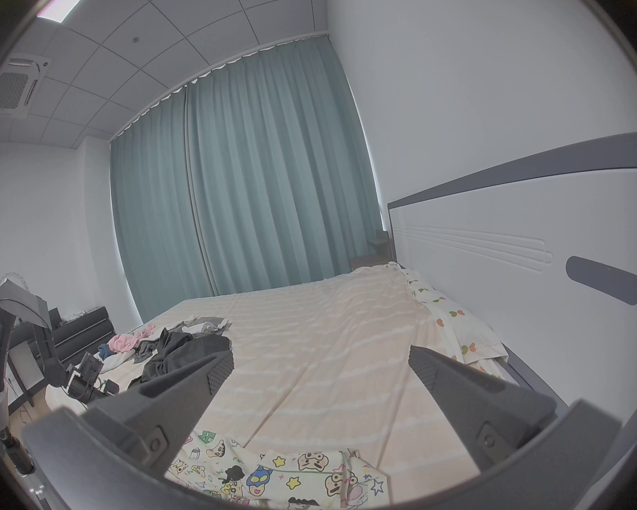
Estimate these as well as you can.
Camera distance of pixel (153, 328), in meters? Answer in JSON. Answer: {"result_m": 0.967}
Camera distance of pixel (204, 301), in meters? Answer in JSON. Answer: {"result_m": 1.461}
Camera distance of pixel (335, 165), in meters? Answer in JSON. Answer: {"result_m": 1.559}
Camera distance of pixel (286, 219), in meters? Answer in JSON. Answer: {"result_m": 1.637}
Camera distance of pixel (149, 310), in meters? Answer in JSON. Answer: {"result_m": 1.889}
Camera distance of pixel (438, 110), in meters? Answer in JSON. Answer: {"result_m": 0.443}
